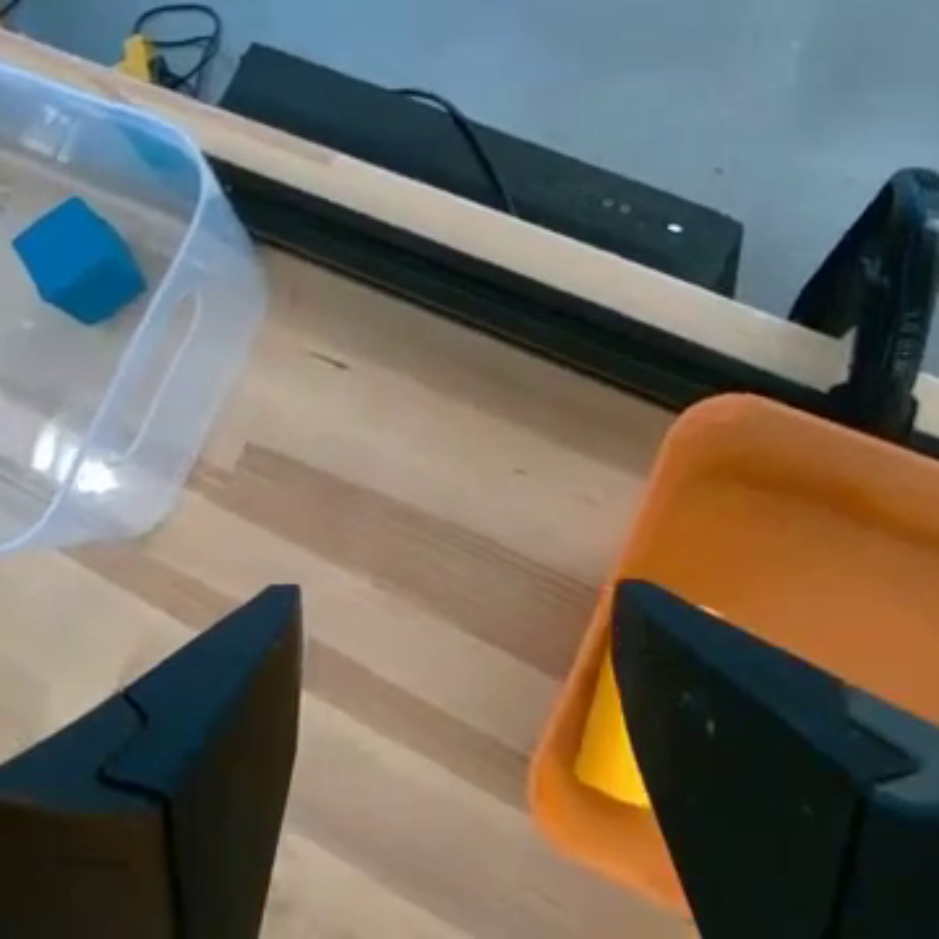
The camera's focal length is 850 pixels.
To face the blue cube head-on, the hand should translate 0.122m left and 0.021m up.
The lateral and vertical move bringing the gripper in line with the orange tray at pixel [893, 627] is 0.149m right and 0.083m down.
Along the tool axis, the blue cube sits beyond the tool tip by 0.218m.
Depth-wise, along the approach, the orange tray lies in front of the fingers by 0.136m.
